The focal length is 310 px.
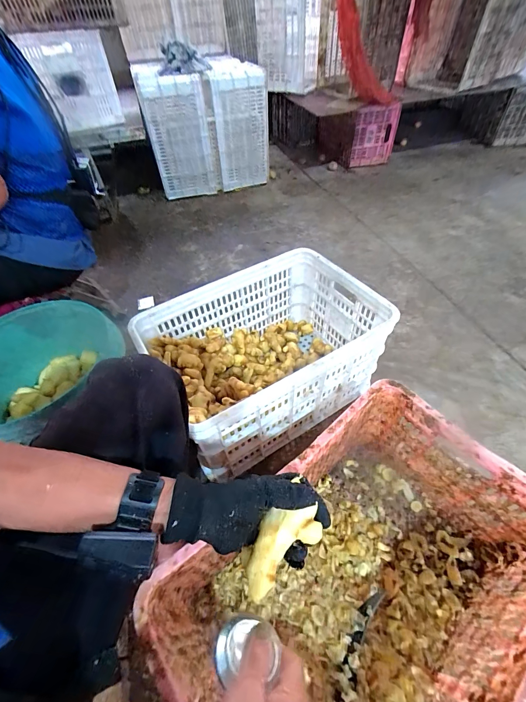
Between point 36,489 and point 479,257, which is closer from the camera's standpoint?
point 36,489

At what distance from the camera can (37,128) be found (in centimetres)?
69.2

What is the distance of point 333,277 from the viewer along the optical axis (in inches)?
31.83

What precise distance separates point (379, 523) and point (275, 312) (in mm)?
607

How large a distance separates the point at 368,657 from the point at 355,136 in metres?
2.15

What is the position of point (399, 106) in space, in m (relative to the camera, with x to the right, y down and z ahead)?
(0.724, -1.292, 1.616)

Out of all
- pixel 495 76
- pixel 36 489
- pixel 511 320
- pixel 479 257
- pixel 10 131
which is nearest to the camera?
pixel 36 489

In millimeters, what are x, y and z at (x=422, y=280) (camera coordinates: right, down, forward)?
(591, -262, 1135)

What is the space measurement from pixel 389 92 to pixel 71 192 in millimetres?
1696

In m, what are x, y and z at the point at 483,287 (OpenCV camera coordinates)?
(0.786, -0.225, 1.088)

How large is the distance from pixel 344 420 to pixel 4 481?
0.45 metres

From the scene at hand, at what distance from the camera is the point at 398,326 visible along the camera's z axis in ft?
3.31

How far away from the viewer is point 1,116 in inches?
23.42

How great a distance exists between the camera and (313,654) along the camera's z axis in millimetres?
460

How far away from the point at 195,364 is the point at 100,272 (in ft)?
2.88

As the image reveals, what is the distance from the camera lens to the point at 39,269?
75.0 centimetres

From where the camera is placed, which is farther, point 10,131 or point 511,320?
point 511,320

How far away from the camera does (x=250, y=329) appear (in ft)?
3.05

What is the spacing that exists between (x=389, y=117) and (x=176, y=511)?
2099 millimetres

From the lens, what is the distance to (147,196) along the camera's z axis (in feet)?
5.88

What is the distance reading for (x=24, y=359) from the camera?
2.213ft

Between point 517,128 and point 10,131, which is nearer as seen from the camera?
point 10,131

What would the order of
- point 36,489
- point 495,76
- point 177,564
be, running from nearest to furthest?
point 36,489 → point 177,564 → point 495,76
